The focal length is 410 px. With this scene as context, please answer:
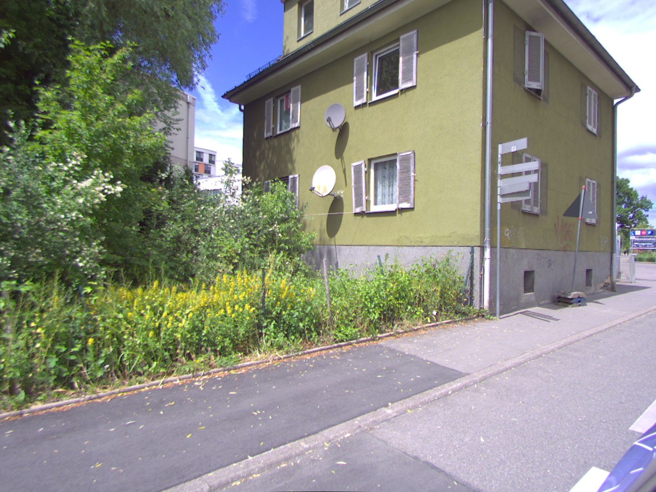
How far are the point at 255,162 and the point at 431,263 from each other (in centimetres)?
886

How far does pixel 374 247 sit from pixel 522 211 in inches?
138

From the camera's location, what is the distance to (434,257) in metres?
8.11

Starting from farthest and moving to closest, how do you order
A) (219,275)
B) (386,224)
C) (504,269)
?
(386,224)
(504,269)
(219,275)

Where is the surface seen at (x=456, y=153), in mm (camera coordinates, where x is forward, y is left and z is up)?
(8654, -2716, 1878)

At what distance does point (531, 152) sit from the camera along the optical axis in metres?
9.58

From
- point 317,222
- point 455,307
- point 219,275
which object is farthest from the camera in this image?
point 317,222

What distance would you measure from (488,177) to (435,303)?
2771 mm

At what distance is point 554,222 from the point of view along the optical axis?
35.0 ft

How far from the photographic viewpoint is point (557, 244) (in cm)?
1080

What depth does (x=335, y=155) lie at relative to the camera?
11484mm

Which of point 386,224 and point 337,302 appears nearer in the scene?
point 337,302

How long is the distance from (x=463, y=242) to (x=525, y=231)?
2.01 m

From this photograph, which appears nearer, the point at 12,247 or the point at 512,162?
the point at 12,247

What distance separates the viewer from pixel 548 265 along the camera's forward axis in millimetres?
10335

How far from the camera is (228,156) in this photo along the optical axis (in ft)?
27.1

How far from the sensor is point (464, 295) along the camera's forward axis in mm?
8056

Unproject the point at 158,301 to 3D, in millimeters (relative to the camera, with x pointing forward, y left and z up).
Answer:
(4821, 2028, -642)

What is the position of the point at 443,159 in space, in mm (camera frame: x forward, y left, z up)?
(8883, -2497, 1808)

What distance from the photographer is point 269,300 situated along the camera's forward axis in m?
5.68

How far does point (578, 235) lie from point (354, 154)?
6842 millimetres

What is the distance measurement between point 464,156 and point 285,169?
644 centimetres

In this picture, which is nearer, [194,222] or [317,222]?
[194,222]
